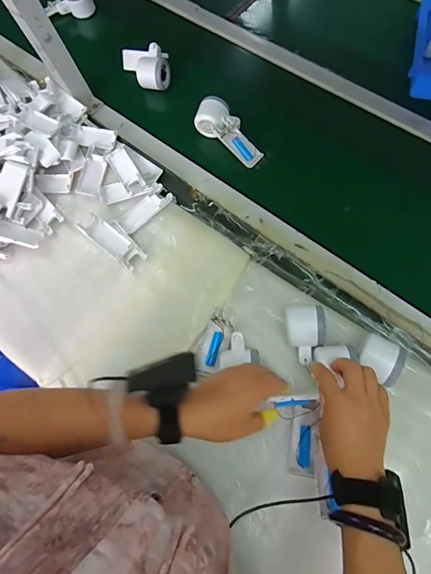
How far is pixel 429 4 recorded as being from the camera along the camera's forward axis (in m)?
0.662

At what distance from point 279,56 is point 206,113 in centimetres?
23.6

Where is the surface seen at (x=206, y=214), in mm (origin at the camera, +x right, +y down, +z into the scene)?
(-15, -131, 621)

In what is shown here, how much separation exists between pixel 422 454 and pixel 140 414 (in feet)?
1.257

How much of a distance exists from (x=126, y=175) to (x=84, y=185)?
8.1cm

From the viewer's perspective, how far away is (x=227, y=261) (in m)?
0.572

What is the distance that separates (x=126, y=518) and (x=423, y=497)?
394 mm

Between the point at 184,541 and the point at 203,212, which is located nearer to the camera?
the point at 184,541

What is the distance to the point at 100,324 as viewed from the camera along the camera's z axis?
57.8 cm

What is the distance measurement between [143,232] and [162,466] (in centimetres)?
36.4

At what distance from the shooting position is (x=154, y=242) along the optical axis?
1.976ft

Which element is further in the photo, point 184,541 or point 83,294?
point 83,294

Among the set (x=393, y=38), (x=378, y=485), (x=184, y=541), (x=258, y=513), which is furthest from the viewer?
(x=393, y=38)

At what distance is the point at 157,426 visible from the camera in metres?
0.367

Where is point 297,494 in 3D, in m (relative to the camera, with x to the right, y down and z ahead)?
(0.107, 0.262, 0.462)

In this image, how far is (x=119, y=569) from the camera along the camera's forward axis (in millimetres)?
251

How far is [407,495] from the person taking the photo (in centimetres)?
46.8

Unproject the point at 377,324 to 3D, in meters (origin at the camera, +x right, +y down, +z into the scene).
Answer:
(0.248, 0.056, 0.523)

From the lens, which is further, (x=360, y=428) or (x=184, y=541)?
(x=360, y=428)

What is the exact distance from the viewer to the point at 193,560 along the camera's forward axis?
0.283 metres

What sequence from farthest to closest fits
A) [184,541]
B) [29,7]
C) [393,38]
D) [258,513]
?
[393,38] → [29,7] → [258,513] → [184,541]

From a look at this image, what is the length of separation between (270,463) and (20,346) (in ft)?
1.368

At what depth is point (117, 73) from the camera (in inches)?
30.41
